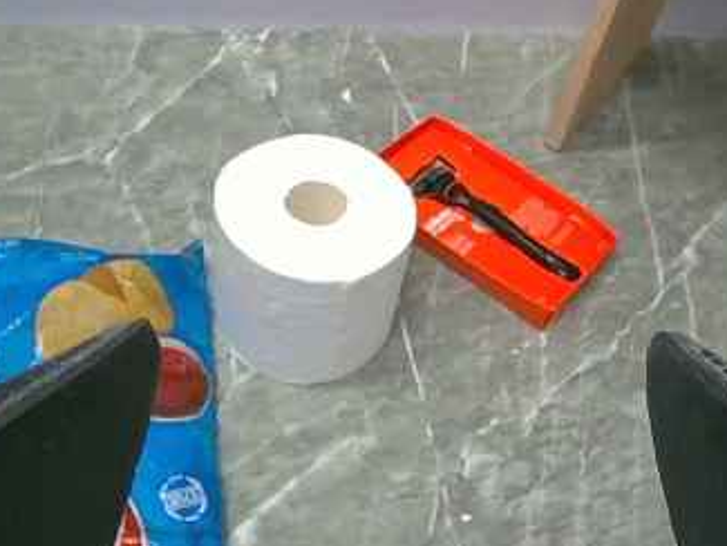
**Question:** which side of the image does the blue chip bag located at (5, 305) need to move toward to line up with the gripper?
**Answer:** right

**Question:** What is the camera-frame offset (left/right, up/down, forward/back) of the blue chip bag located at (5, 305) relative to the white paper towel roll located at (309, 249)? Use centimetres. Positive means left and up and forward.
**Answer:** +16.4, -3.0, +0.5

